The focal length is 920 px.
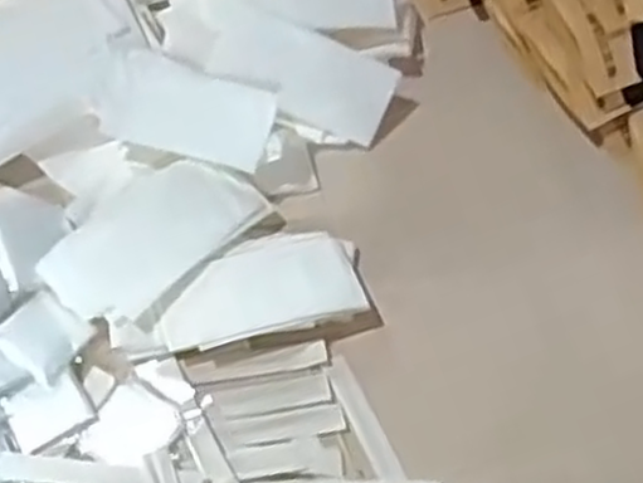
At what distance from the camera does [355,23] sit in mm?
516

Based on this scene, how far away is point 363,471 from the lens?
0.423 meters

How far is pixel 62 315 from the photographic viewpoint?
431 millimetres

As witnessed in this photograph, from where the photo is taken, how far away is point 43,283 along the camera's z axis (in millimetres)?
437

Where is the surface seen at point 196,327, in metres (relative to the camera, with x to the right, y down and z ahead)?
(-0.059, 0.040, 0.426)

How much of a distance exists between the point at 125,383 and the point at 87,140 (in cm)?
13.1

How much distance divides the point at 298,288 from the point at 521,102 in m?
0.169

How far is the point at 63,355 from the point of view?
16.65 inches

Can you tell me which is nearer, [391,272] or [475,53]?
[391,272]

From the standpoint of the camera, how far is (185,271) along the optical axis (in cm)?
44.6

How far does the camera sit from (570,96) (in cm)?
51.7

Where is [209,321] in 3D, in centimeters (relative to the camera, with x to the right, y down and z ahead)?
(-5.3, 3.8, 42.9)

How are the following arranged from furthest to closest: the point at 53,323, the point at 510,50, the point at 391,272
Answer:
1. the point at 510,50
2. the point at 391,272
3. the point at 53,323

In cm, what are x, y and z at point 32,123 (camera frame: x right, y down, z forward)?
(-15.0, -6.1, 46.3)

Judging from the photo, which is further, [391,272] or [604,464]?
[391,272]

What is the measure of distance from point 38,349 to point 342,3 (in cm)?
25.2

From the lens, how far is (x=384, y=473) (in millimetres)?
424

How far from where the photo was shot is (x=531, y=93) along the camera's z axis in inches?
20.56

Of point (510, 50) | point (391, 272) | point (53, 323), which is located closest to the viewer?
point (53, 323)

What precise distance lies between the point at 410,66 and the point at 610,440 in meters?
0.229

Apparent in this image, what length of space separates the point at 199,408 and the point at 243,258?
7.7 cm

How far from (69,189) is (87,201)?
0.046 feet

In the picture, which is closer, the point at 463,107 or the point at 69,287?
the point at 69,287
